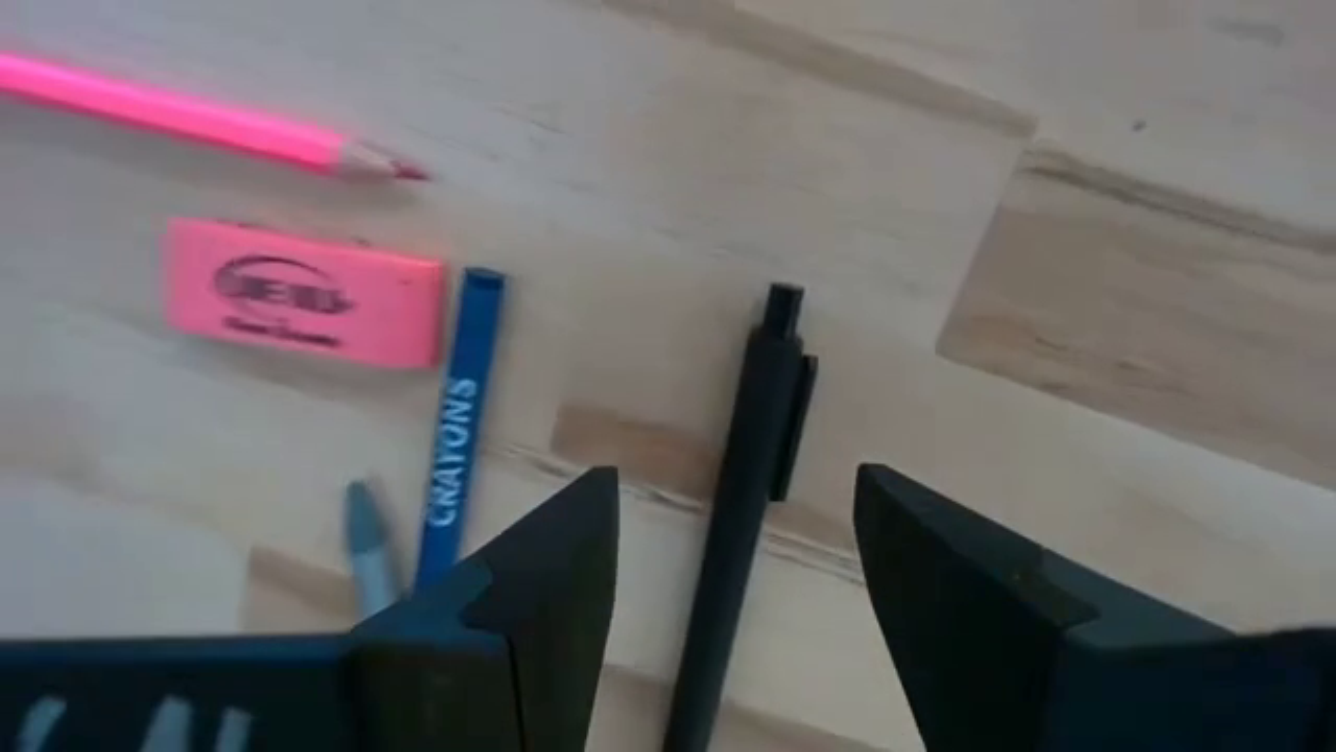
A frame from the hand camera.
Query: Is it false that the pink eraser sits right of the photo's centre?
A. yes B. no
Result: A
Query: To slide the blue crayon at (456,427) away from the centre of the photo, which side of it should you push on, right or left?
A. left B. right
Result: B
